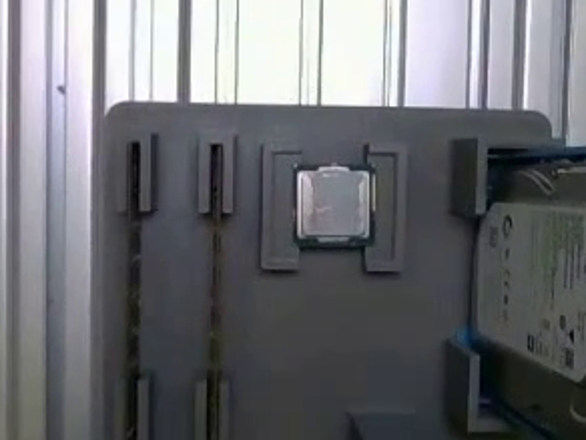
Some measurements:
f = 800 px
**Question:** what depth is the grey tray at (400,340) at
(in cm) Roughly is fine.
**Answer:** 37 centimeters or so.

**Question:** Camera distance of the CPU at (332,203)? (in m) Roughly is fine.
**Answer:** Depth: 0.36 meters.

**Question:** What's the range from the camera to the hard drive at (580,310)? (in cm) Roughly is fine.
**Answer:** Estimated at 27 centimeters.

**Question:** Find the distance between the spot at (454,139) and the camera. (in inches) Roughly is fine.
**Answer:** Somewhere near 15 inches.

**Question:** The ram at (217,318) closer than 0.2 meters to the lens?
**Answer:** no

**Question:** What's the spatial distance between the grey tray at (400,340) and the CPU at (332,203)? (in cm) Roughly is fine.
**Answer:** 7 centimeters or so.

